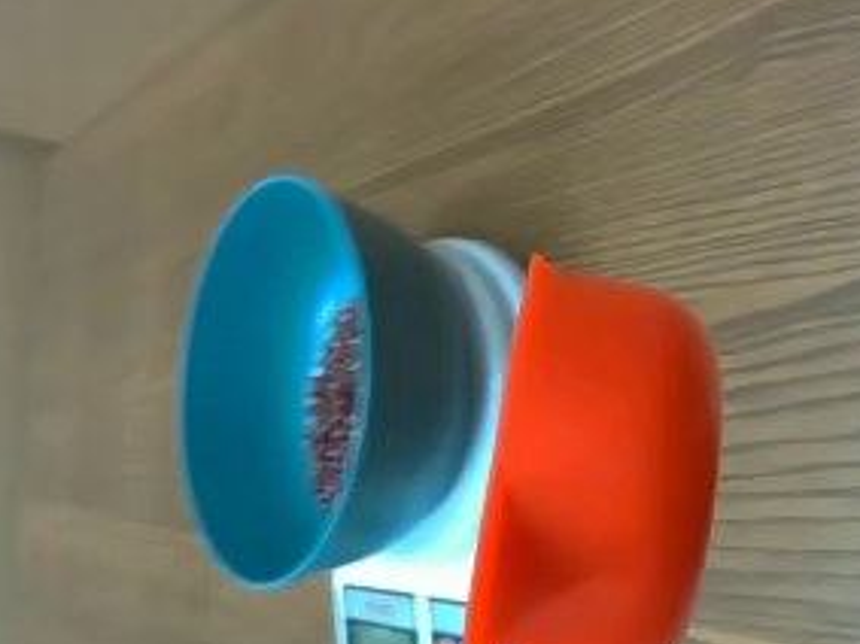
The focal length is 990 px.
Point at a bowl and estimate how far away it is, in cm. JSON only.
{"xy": [305, 256], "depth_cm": 45.4}
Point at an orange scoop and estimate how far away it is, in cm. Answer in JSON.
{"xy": [609, 429], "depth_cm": 12.1}
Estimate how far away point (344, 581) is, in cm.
49.8
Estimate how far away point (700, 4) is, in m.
0.372
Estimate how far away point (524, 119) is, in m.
0.447
